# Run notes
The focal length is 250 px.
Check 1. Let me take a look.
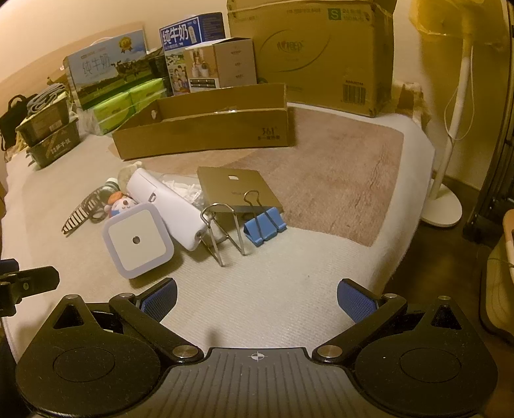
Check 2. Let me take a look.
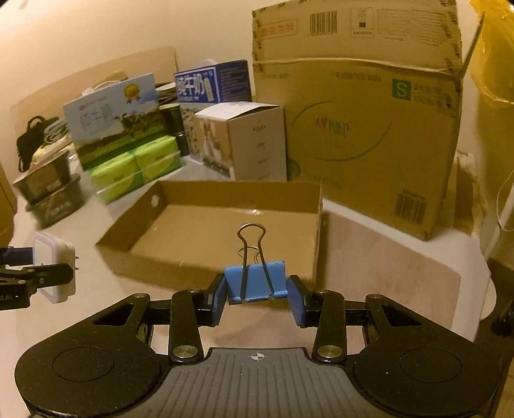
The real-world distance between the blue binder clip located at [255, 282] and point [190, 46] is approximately 186.7 cm.
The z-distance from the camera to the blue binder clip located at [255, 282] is 13.7 cm.
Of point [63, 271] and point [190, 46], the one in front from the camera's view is point [63, 271].
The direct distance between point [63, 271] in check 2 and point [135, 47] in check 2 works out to 193.2 cm.
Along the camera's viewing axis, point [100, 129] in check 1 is 60.6 cm out.
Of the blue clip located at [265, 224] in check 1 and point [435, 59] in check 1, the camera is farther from point [435, 59] in check 1.
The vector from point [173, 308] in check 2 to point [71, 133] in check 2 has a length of 65.8 cm.
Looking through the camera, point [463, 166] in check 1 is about 89.0 cm away.
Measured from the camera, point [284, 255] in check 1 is 23.9 cm away.
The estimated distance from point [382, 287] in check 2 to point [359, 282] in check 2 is 3.6 cm.
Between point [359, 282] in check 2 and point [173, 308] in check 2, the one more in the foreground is point [173, 308] in check 2.
